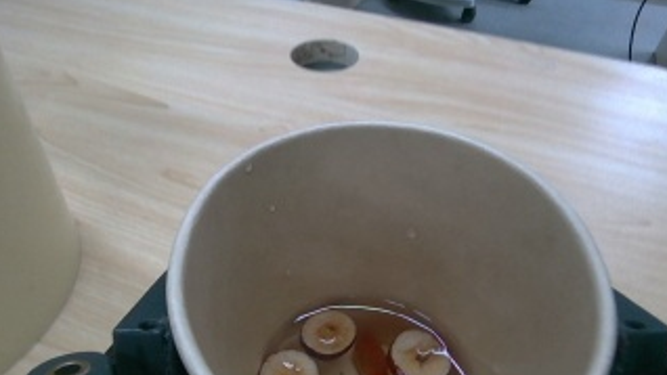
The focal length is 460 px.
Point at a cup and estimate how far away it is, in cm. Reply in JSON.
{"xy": [384, 210], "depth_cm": 11.3}
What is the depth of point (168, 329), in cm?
7.0
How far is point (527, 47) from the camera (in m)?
0.345
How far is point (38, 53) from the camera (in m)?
0.325
